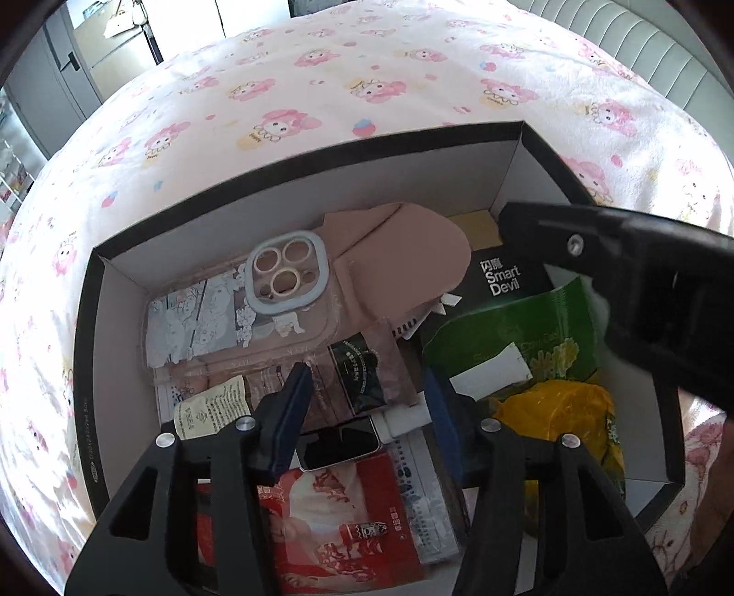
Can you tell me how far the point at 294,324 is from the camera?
0.144m

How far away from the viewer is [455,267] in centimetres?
13.2

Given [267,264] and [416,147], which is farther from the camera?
[267,264]

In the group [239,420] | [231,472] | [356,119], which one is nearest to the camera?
[231,472]

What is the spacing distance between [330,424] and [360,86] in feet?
1.354

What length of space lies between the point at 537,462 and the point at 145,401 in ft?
0.709

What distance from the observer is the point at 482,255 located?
0.167m

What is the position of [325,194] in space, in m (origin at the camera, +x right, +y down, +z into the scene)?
(-0.022, -0.059, 0.150)

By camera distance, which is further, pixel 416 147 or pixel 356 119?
pixel 356 119

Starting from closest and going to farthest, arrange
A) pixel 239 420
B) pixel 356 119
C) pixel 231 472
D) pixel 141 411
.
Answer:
pixel 231 472 < pixel 239 420 < pixel 141 411 < pixel 356 119

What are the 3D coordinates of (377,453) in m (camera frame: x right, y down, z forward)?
(0.006, 0.078, 0.129)

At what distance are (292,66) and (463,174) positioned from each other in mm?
446

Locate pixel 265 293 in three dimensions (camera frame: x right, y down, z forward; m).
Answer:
(-0.055, -0.004, 0.151)

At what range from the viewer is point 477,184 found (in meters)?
0.176

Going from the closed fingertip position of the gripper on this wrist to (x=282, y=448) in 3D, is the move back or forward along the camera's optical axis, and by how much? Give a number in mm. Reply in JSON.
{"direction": "back", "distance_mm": 56}

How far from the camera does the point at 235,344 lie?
0.144 meters

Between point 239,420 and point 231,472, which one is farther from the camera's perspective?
point 239,420

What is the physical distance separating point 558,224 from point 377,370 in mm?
98

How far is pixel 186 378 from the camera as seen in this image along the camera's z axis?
0.469 ft

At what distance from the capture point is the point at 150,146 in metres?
0.290

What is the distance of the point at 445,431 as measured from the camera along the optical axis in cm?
8.2

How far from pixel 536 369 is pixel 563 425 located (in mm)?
55

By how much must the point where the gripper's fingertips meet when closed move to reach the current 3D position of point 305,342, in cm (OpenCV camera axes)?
(-3.0, -1.3, 0.9)

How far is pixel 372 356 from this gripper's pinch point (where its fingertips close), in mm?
9

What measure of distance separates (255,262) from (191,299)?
0.052 m

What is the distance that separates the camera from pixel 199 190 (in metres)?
0.246

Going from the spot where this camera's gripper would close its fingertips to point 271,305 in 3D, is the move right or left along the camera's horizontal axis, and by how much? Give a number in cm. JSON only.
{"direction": "left", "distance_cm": 5.0}
